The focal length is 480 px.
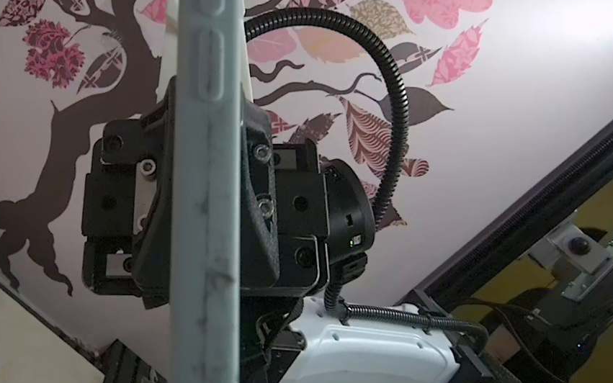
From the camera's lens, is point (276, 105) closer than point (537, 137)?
Yes

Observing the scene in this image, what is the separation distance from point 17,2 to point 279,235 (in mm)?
577

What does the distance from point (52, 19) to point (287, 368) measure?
53.4cm

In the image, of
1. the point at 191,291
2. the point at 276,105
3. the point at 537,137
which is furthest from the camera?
the point at 537,137

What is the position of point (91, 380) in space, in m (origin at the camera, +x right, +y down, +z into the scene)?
(-0.305, 0.252, 0.643)

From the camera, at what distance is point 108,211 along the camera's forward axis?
0.639 feet

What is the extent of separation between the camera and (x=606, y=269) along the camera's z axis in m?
0.719

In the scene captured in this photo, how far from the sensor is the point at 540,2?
0.707m

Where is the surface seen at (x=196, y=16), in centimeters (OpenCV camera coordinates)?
(-1.8, -2.7, 7.6)

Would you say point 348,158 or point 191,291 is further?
point 348,158

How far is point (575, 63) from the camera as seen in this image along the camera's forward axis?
74.1cm

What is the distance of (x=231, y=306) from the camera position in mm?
75

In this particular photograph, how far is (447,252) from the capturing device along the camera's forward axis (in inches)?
31.33

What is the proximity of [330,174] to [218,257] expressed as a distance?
0.751ft

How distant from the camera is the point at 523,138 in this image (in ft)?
2.498

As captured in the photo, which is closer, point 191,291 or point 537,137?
point 191,291

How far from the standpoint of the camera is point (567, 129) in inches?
30.30

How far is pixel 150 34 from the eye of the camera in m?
0.624

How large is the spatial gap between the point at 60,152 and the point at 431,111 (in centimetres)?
52.7

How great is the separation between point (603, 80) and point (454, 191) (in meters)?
0.228

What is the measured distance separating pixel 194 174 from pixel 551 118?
769mm

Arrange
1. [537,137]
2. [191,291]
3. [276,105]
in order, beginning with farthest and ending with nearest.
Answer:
[537,137] > [276,105] > [191,291]

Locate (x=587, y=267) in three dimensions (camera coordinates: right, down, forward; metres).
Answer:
(0.356, 0.092, 0.755)
